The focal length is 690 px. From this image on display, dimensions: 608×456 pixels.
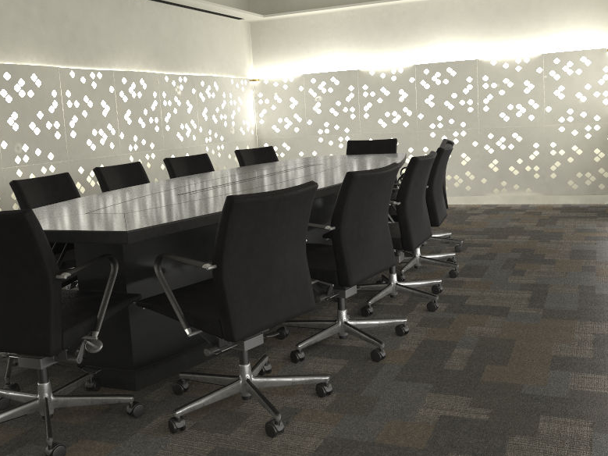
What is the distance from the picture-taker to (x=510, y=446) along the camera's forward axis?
2.01 m

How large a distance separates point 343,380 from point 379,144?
3.23 metres

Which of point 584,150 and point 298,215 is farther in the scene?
point 584,150

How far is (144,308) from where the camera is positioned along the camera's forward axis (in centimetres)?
233

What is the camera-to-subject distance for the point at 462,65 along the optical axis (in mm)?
6584

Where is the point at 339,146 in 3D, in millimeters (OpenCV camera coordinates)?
(374, -871, 7365)

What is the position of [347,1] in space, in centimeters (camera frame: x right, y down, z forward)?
(45, -232, 706)

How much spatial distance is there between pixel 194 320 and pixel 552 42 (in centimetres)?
536

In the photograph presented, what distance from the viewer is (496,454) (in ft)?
6.46

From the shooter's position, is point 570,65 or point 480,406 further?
point 570,65

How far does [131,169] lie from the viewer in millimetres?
4166

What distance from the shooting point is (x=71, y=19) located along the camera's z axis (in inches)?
195

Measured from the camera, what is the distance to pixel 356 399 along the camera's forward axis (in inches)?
94.1

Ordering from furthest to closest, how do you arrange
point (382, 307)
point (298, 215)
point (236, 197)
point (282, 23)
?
1. point (282, 23)
2. point (382, 307)
3. point (298, 215)
4. point (236, 197)

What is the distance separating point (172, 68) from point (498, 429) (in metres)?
4.85

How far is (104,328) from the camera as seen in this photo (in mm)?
2583

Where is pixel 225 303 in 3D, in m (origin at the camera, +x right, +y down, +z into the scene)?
(-0.23, 0.23, 2.08)

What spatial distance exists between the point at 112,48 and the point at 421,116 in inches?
124

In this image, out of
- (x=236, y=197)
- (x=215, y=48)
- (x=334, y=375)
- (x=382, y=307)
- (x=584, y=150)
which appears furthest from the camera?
(x=215, y=48)

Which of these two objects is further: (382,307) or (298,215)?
(382,307)

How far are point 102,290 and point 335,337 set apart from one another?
41.1 inches

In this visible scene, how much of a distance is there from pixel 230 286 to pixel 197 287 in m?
0.40

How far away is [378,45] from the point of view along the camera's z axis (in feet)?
23.0
